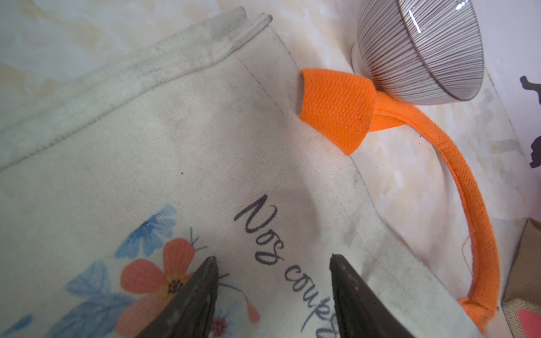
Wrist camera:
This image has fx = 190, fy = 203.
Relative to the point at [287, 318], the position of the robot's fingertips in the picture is higher.
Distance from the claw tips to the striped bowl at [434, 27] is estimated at 0.220 m.
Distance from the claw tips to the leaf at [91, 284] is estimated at 0.074 m.
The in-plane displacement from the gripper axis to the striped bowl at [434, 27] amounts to 0.139 m right and 0.111 m up.
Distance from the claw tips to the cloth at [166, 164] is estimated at 0.070 m.
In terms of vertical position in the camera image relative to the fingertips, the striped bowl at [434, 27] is further up.
